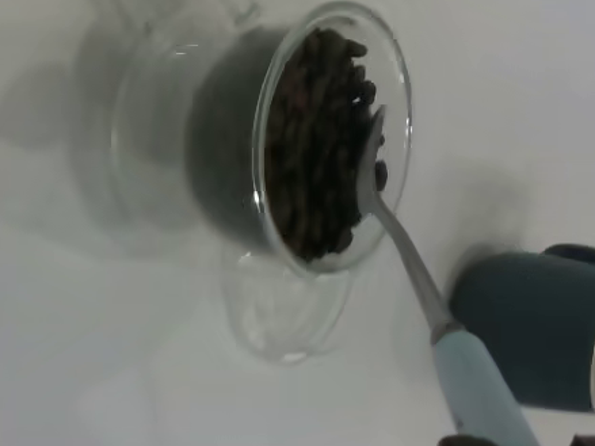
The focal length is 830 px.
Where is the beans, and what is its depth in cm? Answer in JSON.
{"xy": [306, 152], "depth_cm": 27.4}
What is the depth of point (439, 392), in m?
0.536
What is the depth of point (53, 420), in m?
0.315
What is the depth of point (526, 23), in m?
0.546
